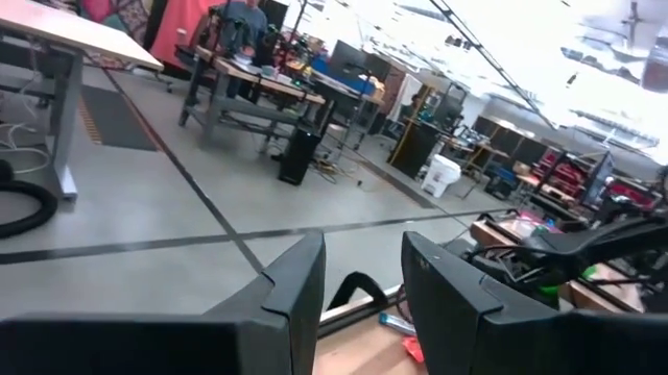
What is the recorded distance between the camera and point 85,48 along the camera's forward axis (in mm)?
1591

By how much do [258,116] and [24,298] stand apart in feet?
8.828

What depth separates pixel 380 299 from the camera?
2.216 feet

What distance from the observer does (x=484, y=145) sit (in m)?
5.668

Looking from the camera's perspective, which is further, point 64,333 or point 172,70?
point 172,70

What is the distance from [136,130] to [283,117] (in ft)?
4.803

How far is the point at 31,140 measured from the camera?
219.5cm

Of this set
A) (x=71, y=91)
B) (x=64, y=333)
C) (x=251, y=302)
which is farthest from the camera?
(x=71, y=91)

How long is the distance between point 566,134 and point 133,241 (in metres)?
5.799

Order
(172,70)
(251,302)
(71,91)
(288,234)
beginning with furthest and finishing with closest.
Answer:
(172,70) → (288,234) → (71,91) → (251,302)

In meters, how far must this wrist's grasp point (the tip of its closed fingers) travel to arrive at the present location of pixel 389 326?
0.604

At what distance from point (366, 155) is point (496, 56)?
2591mm

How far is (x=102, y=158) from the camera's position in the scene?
8.027 feet

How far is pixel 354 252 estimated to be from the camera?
282.5cm

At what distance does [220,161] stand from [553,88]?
188.87 inches

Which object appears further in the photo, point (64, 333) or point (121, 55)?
point (121, 55)

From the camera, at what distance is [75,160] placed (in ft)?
7.441

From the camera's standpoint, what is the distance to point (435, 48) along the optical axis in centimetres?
552.0

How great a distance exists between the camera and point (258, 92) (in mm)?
3757

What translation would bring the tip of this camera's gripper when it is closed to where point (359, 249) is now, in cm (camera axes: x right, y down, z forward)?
(19.2, 49.4, 282.2)

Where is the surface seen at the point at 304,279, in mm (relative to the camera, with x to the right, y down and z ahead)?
(-7, 19, 71)

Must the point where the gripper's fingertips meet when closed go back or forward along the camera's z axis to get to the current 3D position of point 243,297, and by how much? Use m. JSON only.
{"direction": "back", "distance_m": 0.045}

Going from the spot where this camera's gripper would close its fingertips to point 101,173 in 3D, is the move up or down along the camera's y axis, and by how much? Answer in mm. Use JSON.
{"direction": "up", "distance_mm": 134}

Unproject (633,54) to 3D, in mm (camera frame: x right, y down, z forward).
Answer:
(3423, -1566, 3859)

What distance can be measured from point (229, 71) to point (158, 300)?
7.540ft

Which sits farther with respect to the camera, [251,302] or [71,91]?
[71,91]

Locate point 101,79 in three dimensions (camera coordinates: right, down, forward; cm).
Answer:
(-280.4, -132.5, 400.2)
